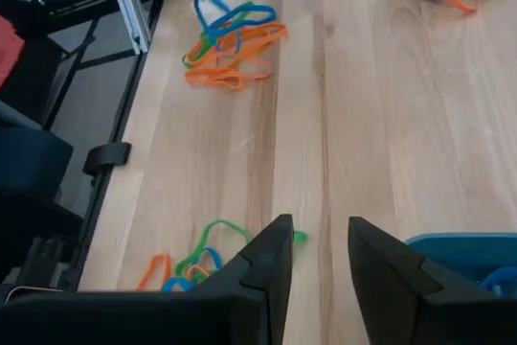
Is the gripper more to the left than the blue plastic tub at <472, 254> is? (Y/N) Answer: Y
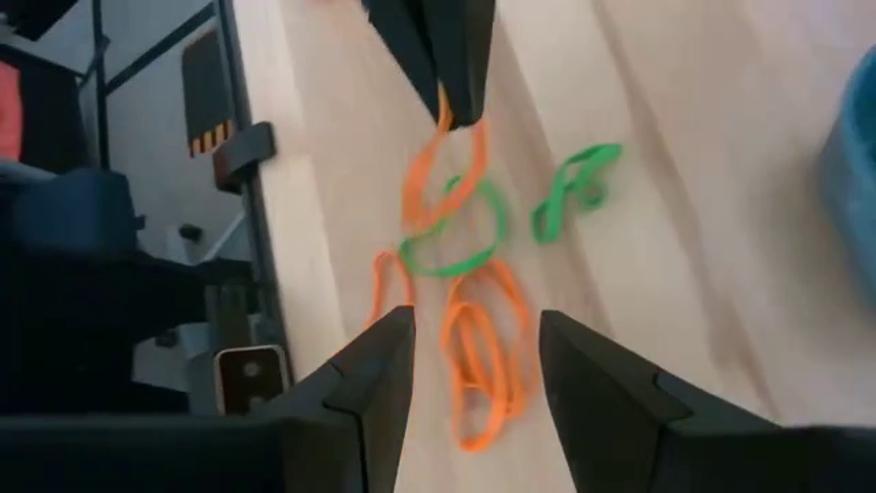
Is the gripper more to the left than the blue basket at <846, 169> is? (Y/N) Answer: Y
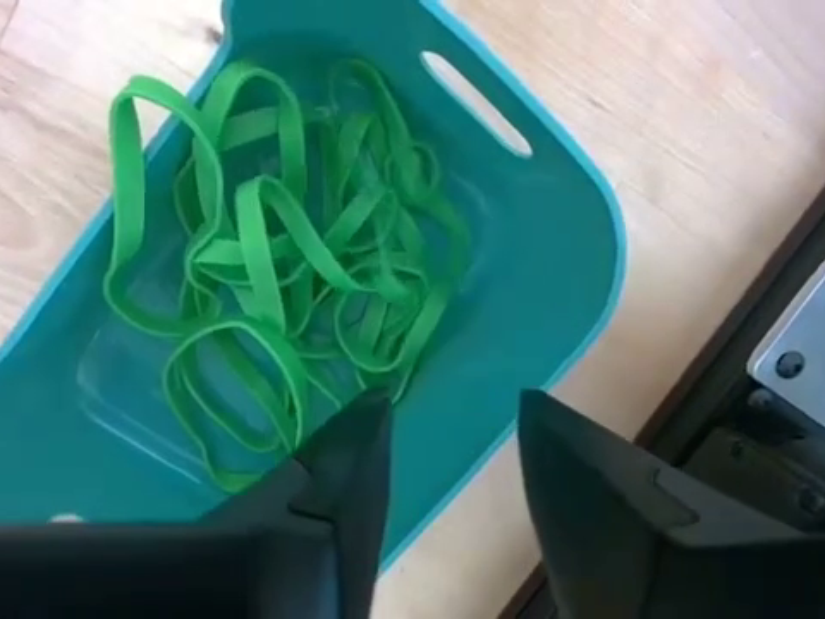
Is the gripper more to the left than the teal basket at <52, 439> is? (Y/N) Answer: N
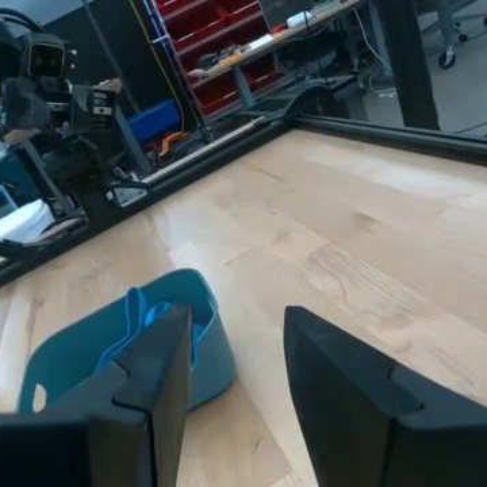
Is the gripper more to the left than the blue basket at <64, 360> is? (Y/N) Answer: N
